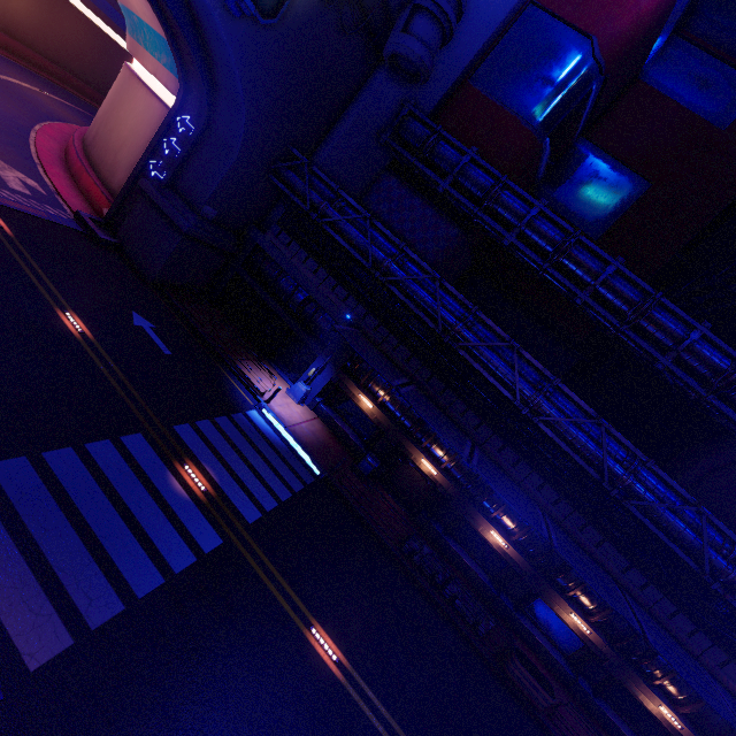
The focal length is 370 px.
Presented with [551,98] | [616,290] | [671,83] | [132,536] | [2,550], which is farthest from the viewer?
[671,83]

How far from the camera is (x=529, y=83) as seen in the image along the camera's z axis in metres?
22.2

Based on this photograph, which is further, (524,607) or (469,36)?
(469,36)

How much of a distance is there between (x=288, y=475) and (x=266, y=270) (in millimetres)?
13417

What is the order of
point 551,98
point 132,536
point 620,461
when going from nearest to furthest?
point 132,536 < point 620,461 < point 551,98

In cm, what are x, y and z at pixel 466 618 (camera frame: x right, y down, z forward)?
(446, 1134, 1669)

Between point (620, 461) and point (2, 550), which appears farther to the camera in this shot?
point (620, 461)

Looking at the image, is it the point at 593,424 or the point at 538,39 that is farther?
the point at 538,39

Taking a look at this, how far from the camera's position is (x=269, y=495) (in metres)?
14.3

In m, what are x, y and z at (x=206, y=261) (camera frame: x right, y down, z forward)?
(-9.82, -6.47, 22.38)

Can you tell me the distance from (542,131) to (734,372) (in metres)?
16.9

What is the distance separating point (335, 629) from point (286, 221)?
68.9 ft

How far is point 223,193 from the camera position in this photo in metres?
20.3

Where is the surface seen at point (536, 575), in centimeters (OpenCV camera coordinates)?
(843, 1039, 1842)

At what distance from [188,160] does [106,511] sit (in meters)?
18.7

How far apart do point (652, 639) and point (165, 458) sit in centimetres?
1878

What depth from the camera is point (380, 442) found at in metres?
21.5

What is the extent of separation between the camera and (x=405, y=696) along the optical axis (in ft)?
37.9

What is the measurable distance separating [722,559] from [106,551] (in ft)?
72.7

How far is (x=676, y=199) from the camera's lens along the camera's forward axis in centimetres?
2630

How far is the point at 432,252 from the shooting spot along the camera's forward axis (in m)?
23.3

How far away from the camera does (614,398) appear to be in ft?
120

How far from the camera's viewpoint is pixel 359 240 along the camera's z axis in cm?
1970
